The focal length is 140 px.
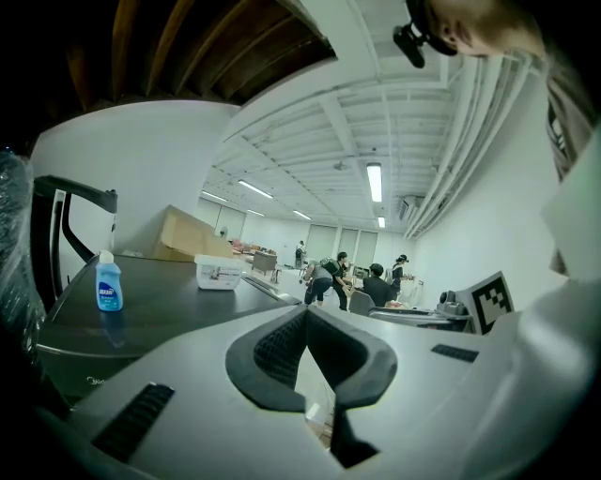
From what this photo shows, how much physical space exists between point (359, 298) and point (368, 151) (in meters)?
2.347

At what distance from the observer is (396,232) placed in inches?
161.98

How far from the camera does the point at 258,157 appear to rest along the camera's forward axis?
245.1 cm

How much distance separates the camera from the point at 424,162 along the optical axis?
154.2cm

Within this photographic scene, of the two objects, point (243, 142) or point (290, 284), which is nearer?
point (243, 142)

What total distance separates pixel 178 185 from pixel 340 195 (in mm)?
3478

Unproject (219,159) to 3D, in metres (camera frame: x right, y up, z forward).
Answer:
(-2.098, 1.984, 2.988)

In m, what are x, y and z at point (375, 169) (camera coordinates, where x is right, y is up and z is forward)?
(0.954, 0.921, 1.649)

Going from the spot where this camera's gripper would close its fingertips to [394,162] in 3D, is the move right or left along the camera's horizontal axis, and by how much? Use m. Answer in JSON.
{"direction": "right", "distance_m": 1.417}

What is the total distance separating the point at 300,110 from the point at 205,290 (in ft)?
6.593

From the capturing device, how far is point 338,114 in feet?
4.032

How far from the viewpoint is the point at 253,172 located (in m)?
3.401

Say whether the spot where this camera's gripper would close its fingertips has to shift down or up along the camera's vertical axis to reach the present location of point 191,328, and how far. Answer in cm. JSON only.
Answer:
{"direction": "down", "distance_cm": 11.9}

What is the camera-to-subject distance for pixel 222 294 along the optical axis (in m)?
0.384

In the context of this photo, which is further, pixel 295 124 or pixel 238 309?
pixel 295 124

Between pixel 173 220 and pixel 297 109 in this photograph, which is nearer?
pixel 173 220

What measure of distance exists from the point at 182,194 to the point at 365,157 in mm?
2284

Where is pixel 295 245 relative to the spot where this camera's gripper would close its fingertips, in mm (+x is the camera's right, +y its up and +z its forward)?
(-262, -167, 4608)

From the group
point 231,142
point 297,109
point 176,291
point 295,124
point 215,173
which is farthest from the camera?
point 215,173

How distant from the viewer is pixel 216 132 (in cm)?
127.3

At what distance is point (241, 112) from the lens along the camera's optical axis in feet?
4.092

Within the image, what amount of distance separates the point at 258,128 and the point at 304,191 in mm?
2161

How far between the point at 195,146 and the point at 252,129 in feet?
3.534

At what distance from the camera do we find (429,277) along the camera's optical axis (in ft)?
8.108

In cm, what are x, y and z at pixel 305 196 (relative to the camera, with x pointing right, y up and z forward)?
(8.1, 126.8, 413.9)

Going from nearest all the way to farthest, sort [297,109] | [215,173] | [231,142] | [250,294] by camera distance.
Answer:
[250,294], [297,109], [231,142], [215,173]

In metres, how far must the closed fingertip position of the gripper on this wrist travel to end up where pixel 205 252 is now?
1.018
